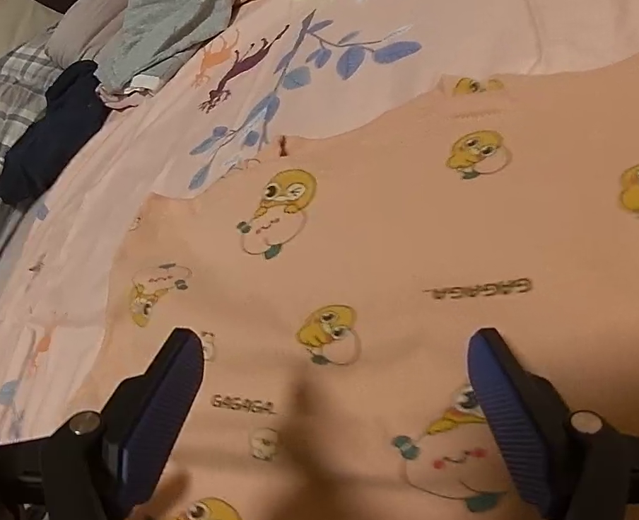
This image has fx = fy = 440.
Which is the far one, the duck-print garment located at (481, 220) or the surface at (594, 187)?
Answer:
the duck-print garment located at (481, 220)
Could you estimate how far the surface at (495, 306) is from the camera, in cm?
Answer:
~13.3 cm
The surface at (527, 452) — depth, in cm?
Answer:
~7.3 cm
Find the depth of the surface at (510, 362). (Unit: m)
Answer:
~0.093 m
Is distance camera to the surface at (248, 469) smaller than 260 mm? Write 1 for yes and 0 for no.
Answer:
1
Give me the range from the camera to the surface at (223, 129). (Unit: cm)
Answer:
~35.6 cm
